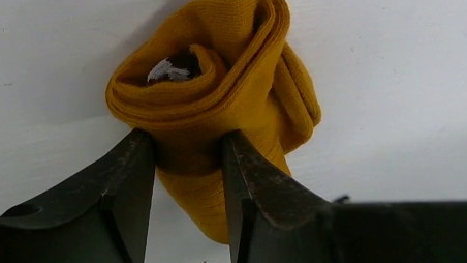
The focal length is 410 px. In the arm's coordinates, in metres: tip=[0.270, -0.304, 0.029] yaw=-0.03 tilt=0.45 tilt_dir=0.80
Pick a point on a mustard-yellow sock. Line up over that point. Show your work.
Mustard-yellow sock: pixel (252, 87)
Spot straight below the gripper: (187, 131)
Offset right in the picture: about 0.020 m
Offset up in the picture: about 0.022 m
Picture right, in the arm's axes = (cos(yaw), sin(yaw)) = (cos(-0.03), sin(-0.03)) = (1.000, -0.030)
Picture up, in the arm's axes = (-sin(yaw), cos(yaw)) = (0.030, 1.000)
Move = offset right * picture right + offset up * picture up = 0.020 * (1.000, -0.030) + 0.022 * (0.030, 1.000) = (0.021, 0.021) m
Target = tip + move = (0.270, -0.304) + (0.021, 0.021) = (0.291, -0.283) m
Distance to move = sqrt(0.021^2 + 0.021^2) = 0.030 m
Lined up before moving (within 0.02 m)? 0.030 >= 0.02, so no
